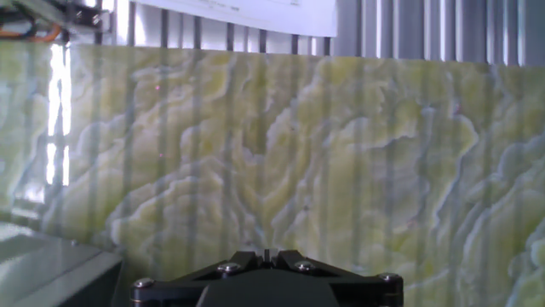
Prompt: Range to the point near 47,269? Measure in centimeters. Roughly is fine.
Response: Close to 35 cm.

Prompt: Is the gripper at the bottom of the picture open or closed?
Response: It looks closed

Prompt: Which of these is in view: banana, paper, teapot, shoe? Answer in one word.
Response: Paper

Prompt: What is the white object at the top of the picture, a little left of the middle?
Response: A sheet of paper

